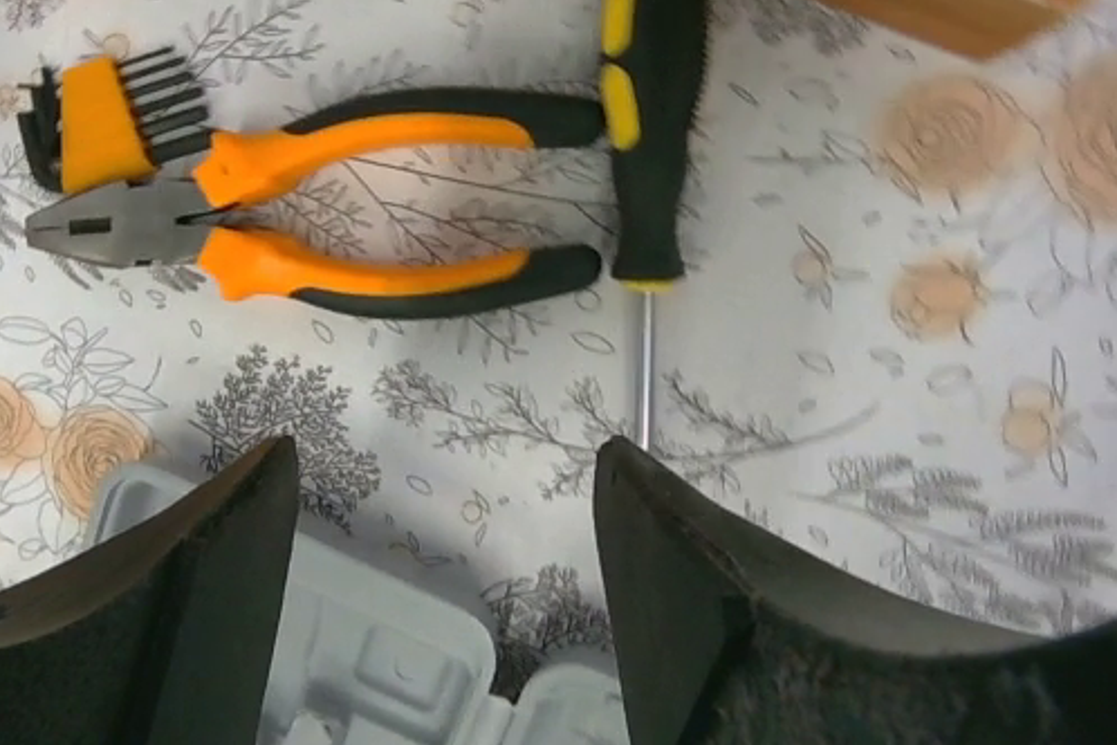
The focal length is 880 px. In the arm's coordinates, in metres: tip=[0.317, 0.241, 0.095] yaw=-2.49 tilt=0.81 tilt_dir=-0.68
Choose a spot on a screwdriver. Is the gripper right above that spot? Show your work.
Screwdriver: at (653, 90)
Where the gripper would land: (527, 387)
Error right in the picture ≈ 0.032 m
Error up in the picture ≈ 0.072 m
Picture right, in the arm's axes = (cos(yaw), sin(yaw)) = (cos(-2.49), sin(-2.49)) = (-0.795, -0.606)
Picture up, in the arm's axes = (-sin(yaw), cos(yaw)) = (0.606, -0.795)
Move = error right · picture right + error up · picture up = 0.032 · (-0.795, -0.606) + 0.072 · (0.606, -0.795) = (0.018, -0.077) m
New position = tip + move = (0.317, 0.241) + (0.018, -0.077) = (0.335, 0.164) m
Distance to move = √(0.018² + (-0.077)²) = 0.079 m
Lined up (within 0.02 m)? 0.079 ≥ 0.02, so no
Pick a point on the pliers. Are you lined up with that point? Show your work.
Pliers: at (220, 218)
Where the gripper would land: (527, 387)
Error right in the picture ≈ -0.085 m
Error up in the picture ≈ 0.046 m
Picture right, in the arm's axes = (cos(yaw), sin(yaw)) = (cos(-2.49), sin(-2.49)) = (-0.795, -0.606)
Picture up, in the arm's axes = (-sin(yaw), cos(yaw)) = (0.606, -0.795)
Move = error right · picture right + error up · picture up = -0.085 · (-0.795, -0.606) + 0.046 · (0.606, -0.795) = (0.095, 0.015) m
New position = tip + move = (0.317, 0.241) + (0.095, 0.015) = (0.412, 0.256) m
Distance to move = √(0.095² + 0.015²) = 0.096 m
Lined up (within 0.02 m)? 0.096 ≥ 0.02, so no
